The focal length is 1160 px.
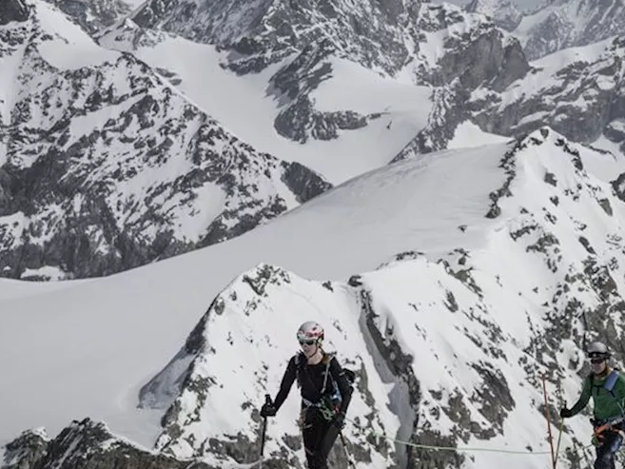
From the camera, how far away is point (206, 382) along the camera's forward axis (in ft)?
234

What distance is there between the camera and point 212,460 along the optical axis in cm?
3429

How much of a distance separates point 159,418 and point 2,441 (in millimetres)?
15931

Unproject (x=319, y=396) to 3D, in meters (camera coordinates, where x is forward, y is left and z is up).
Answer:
(21.78, -0.13, -3.05)

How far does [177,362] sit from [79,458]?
36.6 m

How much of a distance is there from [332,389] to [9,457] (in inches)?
1212

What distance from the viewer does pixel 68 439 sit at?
42589mm

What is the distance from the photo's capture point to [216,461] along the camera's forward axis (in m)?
34.2

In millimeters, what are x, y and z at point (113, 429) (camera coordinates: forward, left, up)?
(67255, 11447, -11261)

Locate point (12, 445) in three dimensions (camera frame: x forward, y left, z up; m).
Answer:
(49.50, 12.66, -8.94)

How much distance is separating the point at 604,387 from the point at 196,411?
160 ft

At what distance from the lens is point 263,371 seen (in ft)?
257

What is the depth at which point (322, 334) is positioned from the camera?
857 inches

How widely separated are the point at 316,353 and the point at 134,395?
5744 cm

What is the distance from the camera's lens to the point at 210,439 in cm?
6681

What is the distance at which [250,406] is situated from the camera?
73295 mm

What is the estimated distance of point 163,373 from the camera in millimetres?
76987
